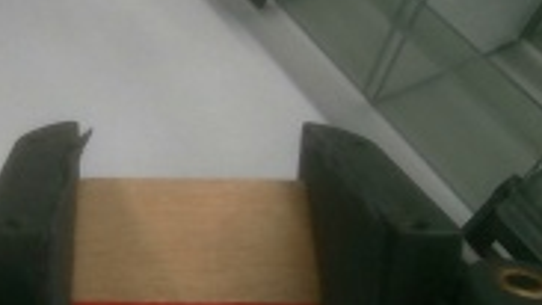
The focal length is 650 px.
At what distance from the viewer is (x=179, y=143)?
0.179 metres

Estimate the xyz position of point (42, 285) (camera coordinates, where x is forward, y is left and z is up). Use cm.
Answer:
(6.4, 2.3, -1.4)

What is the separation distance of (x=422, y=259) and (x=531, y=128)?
89 millimetres

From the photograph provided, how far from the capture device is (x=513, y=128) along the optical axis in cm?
15.3

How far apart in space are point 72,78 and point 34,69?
0.012 meters

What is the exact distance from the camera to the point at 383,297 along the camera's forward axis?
7.2cm

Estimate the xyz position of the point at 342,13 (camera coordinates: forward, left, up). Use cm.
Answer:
(18.8, -1.9, 3.9)

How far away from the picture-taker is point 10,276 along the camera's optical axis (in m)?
0.063

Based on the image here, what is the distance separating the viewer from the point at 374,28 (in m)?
0.179

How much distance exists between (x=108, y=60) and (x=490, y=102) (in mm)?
105

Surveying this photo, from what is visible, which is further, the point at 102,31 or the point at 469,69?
the point at 102,31

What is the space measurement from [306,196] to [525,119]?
0.253ft

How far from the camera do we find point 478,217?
0.535 feet

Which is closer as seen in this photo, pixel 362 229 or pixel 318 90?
pixel 362 229

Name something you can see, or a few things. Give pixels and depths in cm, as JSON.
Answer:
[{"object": "small wooden block", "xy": [193, 238], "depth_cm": 8.5}]

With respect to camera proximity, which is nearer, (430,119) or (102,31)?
(430,119)

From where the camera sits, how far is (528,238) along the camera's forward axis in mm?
153

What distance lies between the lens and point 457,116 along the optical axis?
167 millimetres
